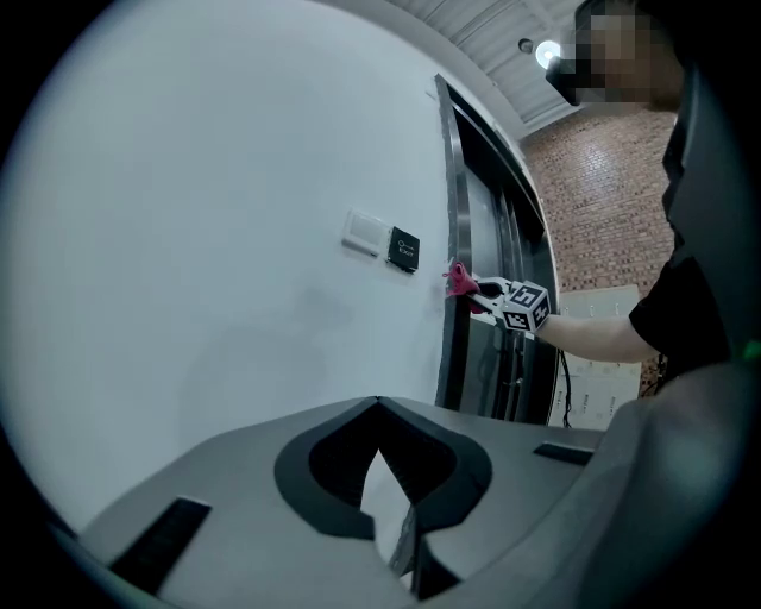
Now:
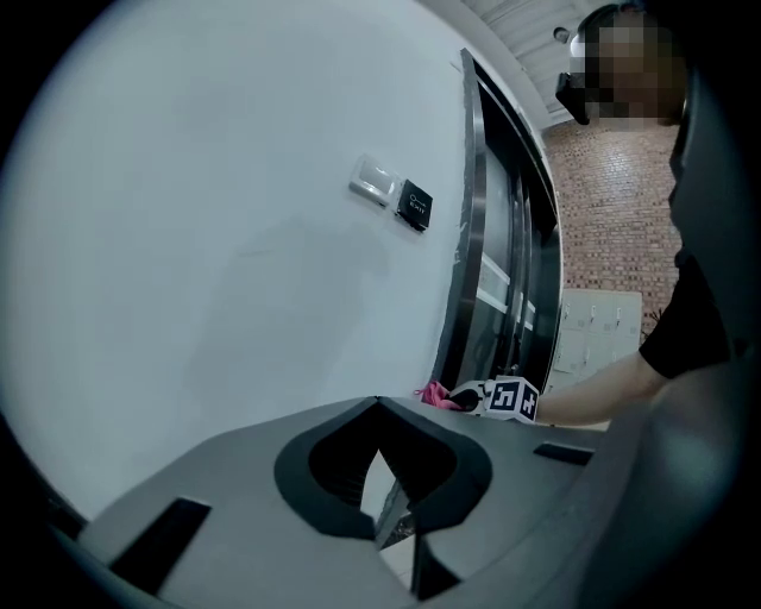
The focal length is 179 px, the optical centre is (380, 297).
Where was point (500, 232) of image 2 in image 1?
[488, 249]
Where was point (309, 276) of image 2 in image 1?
[313, 331]
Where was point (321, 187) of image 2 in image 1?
[316, 247]
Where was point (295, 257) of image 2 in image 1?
[299, 316]
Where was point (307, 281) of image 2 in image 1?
[312, 336]
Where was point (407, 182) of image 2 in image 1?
[394, 229]
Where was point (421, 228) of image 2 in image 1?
[411, 271]
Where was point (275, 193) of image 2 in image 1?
[274, 258]
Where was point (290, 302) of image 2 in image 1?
[299, 356]
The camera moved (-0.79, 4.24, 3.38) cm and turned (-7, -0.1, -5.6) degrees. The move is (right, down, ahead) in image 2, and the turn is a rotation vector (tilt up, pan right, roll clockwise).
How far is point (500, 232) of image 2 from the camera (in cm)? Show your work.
In image 1: (488, 249)
Lens distortion: too large to triangulate
Depth by eye ≈ 93.9 cm
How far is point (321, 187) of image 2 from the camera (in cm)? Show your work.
In image 1: (316, 247)
Lens distortion: too large to triangulate
Depth by eye ≈ 26.1 cm
